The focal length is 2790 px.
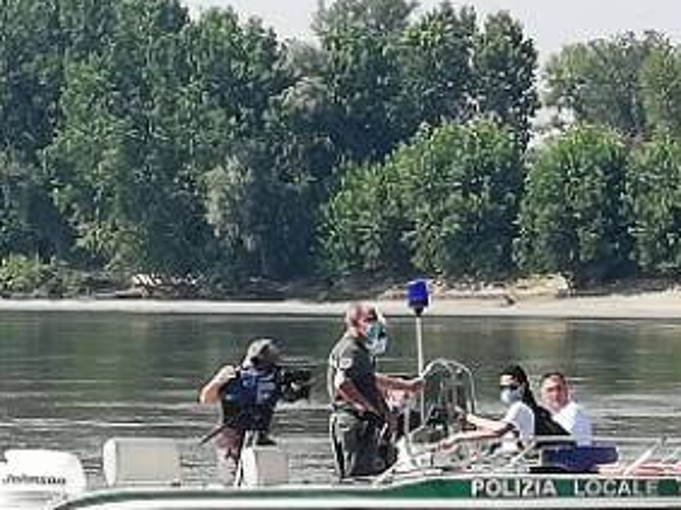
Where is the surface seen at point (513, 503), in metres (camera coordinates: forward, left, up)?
(20.54, -1.28, -1.84)

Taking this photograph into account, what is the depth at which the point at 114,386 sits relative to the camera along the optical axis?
48120mm

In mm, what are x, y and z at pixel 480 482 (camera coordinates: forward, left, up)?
(20437, -1025, -1671)

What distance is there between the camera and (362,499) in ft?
67.4

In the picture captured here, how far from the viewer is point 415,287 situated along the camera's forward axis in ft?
69.3

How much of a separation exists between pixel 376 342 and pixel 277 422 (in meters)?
18.3

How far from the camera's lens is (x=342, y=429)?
69.8 ft

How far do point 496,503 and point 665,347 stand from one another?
45.3 m

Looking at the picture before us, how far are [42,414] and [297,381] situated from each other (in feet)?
61.8

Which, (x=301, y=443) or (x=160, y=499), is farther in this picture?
(x=301, y=443)

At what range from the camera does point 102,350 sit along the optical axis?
214 ft

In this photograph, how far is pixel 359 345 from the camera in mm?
21013

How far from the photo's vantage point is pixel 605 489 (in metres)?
20.5

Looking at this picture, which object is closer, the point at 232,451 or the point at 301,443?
the point at 232,451

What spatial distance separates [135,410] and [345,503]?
2097cm

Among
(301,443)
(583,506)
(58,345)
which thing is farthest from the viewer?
(58,345)

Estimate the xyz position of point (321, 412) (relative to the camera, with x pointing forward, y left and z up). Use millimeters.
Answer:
(41966, 290, -2373)

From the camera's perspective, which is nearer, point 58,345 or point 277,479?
point 277,479

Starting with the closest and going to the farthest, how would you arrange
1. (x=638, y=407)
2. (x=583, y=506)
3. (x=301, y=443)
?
(x=583, y=506), (x=301, y=443), (x=638, y=407)

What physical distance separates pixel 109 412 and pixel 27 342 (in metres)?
30.2

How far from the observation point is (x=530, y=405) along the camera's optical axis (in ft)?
69.8

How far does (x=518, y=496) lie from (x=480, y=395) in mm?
23641

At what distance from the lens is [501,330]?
76.9 m
